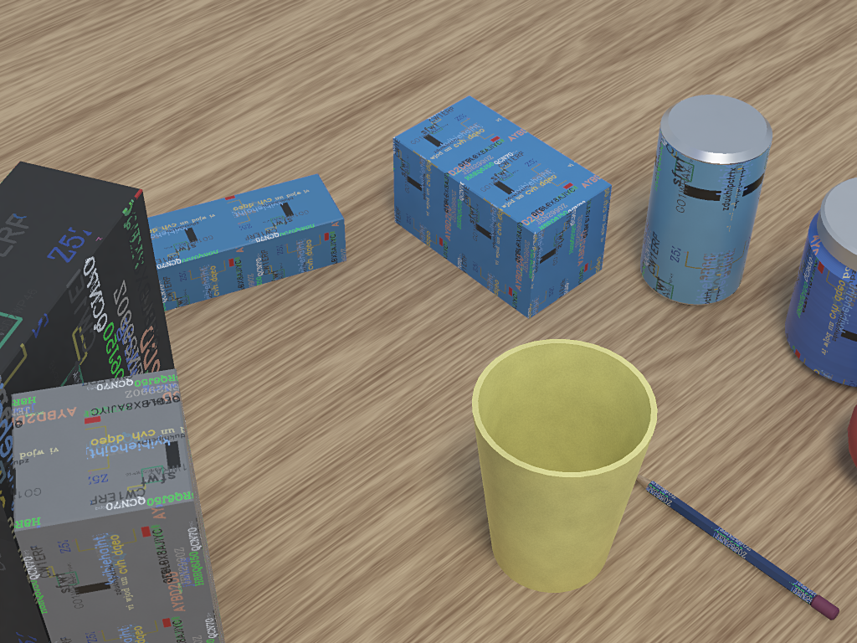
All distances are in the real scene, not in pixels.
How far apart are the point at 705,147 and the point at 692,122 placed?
0.024m

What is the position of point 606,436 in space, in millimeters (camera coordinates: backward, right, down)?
(-746, 93, 60)

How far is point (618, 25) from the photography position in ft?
3.718

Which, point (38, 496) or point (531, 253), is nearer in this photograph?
point (38, 496)

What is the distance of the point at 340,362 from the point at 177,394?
29.8 cm

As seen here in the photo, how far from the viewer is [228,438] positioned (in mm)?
826

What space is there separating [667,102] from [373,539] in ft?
1.484

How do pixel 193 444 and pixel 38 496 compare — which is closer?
pixel 38 496

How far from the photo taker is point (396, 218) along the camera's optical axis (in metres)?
0.958

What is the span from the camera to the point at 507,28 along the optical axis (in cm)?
113.0

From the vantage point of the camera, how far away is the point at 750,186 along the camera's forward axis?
0.840m

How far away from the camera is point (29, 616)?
0.672 m

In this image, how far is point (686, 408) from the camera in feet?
2.768

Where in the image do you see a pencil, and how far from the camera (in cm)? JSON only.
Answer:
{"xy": [741, 548], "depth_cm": 76.3}

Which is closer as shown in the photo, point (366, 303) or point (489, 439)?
point (489, 439)

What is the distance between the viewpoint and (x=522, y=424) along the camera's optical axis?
752 mm

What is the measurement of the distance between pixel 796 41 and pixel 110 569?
76.7 cm

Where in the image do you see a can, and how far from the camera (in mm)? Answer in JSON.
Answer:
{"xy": [704, 198], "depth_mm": 840}

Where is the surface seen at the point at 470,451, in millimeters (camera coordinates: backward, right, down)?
(-819, 24, 75)
